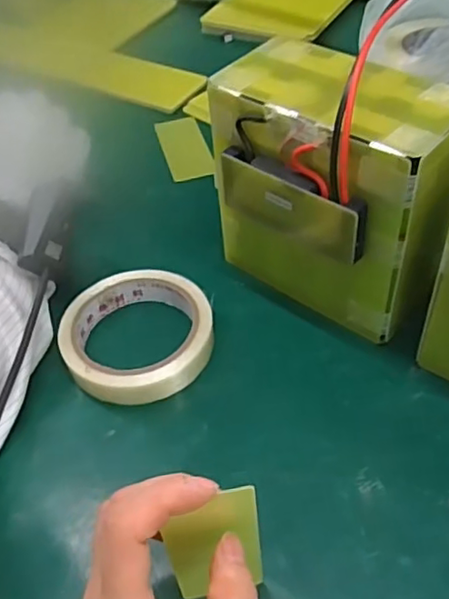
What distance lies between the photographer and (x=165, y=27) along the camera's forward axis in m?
0.734

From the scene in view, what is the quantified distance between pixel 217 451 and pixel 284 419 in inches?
1.76

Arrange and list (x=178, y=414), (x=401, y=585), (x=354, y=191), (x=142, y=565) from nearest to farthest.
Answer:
(x=142, y=565) → (x=401, y=585) → (x=354, y=191) → (x=178, y=414)

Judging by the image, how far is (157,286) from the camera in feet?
1.398

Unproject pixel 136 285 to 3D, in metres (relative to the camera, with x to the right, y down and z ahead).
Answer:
(-0.062, -0.009, 0.429)

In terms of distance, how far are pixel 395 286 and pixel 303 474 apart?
12.1 cm

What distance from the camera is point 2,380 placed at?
366mm

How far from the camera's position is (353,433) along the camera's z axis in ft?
1.159

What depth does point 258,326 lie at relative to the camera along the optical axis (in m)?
0.414

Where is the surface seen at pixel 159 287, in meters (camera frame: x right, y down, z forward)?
(-0.046, -0.008, 0.427)

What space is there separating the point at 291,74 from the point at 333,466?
22.5 centimetres

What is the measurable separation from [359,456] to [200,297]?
0.146 metres

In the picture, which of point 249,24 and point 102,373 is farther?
point 249,24

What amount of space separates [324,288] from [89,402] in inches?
6.58

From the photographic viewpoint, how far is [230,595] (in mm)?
224

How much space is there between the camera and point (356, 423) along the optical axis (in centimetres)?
35.7

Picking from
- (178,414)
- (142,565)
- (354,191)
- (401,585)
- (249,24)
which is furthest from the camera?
(249,24)

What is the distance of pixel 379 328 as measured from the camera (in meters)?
0.386

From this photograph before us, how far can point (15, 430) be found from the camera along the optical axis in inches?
14.52

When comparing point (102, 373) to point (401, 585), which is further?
point (102, 373)

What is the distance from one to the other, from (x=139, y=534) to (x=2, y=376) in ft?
0.622

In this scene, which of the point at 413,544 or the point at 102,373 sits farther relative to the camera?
the point at 102,373

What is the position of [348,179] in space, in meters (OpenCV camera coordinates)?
(0.065, -0.063, 0.318)
